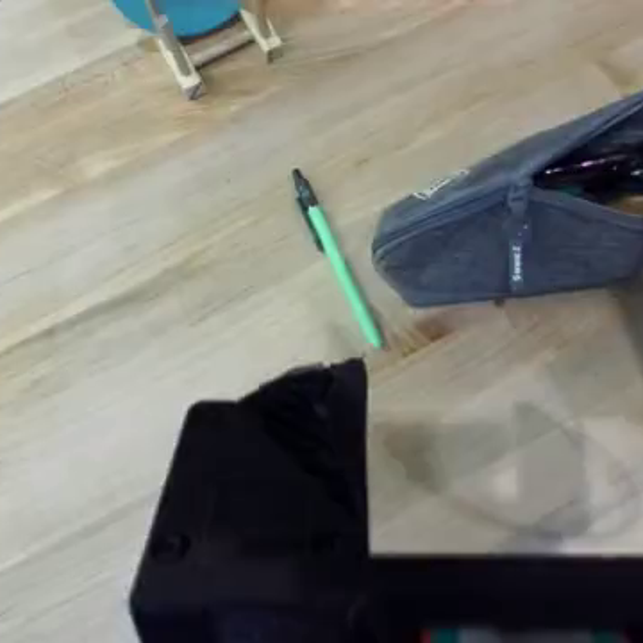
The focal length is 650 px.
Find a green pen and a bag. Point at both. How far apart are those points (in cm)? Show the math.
Green pen: at (308, 199), depth ≈ 47.3 cm
Bag: at (486, 238), depth ≈ 40.9 cm
Difference in the image plane ≈ 12.4 cm
Depth difference = 47.3 - 40.9 = 6.4 cm
Distance = √(difference in the image plane² + depth difference²) = √(12.4² + 6.4²) = 14.0 cm
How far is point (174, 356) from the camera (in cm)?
45.7
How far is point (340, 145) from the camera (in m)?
0.493
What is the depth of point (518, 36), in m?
0.513
